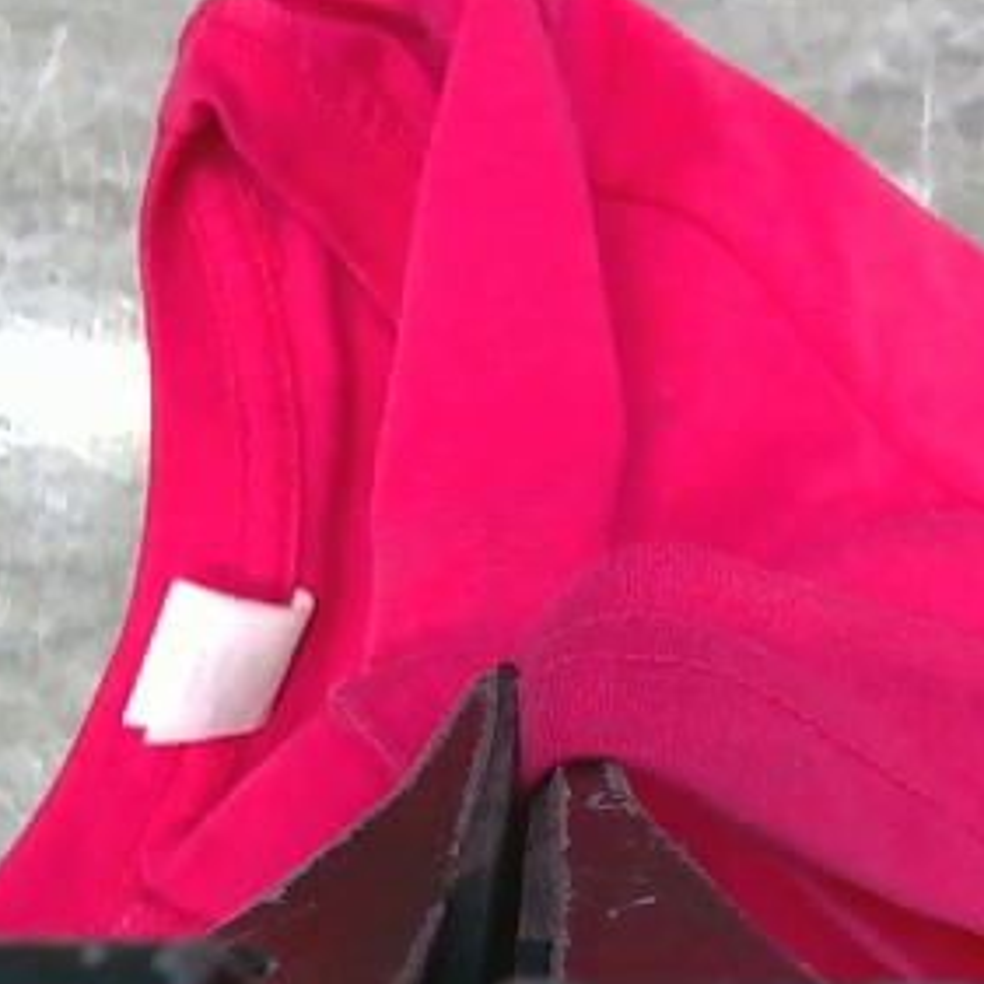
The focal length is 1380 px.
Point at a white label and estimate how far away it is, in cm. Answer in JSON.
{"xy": [222, 649], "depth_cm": 22.1}
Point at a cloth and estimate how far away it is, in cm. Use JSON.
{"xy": [814, 534], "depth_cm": 23.5}
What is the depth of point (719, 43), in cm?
26.8
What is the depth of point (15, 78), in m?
0.24
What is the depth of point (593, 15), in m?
0.24
